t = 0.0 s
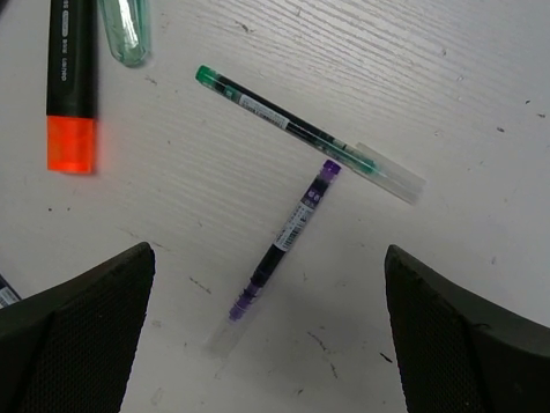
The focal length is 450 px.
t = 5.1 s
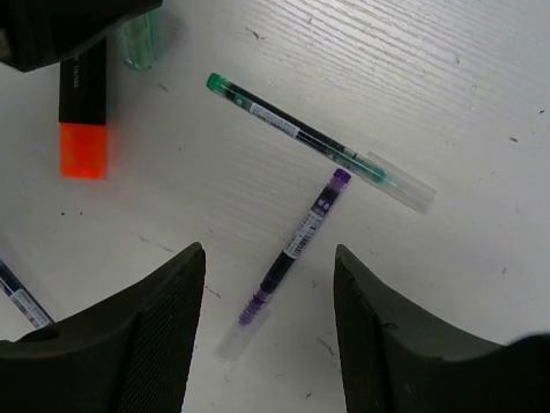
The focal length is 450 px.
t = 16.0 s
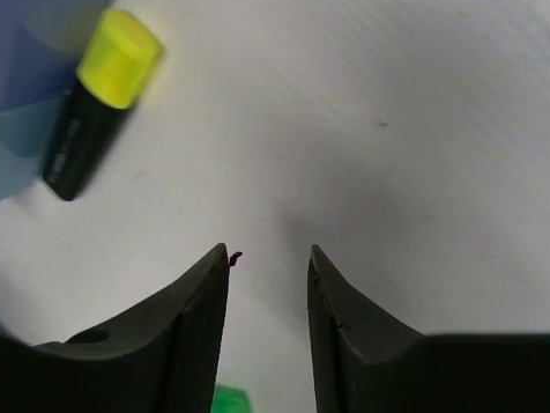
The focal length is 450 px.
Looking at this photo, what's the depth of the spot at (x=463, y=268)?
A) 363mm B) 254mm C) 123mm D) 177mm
D
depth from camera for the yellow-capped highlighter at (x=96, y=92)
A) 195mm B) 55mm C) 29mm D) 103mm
A
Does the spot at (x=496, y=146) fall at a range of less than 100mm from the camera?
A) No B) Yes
A
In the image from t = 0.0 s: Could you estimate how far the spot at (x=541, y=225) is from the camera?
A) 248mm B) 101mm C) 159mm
A
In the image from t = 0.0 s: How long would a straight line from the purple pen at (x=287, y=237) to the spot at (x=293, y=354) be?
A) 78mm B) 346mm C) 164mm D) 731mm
A
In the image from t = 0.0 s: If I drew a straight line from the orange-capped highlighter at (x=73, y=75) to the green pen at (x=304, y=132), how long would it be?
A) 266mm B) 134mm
B
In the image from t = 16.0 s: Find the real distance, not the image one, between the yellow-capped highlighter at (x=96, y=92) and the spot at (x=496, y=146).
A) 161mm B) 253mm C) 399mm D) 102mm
A
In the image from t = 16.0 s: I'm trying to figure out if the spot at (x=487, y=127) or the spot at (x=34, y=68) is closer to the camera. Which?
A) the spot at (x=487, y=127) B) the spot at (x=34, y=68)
A
